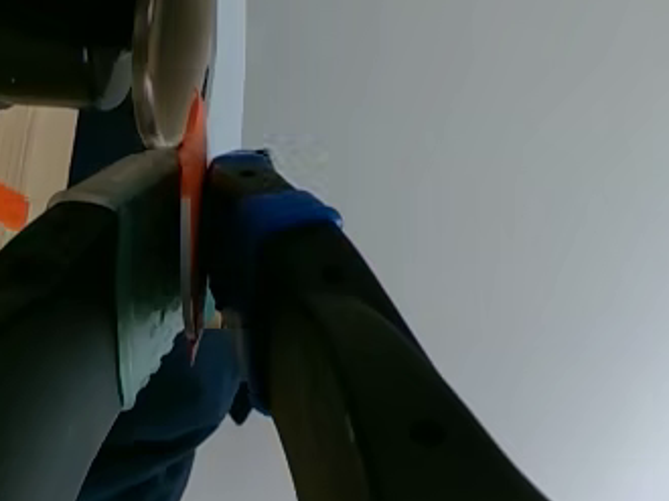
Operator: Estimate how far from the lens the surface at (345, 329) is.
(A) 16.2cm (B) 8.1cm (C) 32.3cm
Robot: B
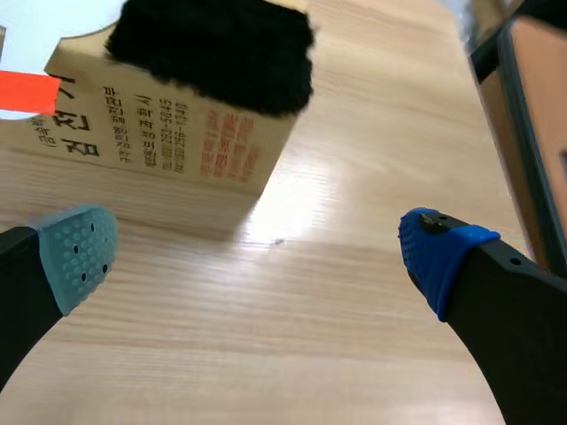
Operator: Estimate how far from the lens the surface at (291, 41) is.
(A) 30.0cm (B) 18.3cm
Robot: B
